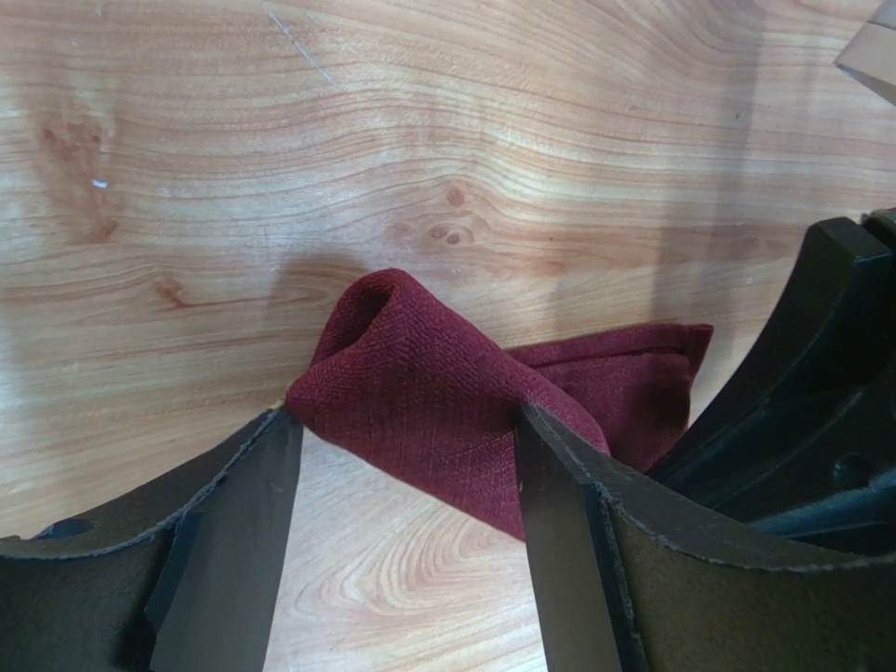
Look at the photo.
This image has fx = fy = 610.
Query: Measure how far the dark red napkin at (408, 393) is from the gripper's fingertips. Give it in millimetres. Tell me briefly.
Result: Close to 11mm.
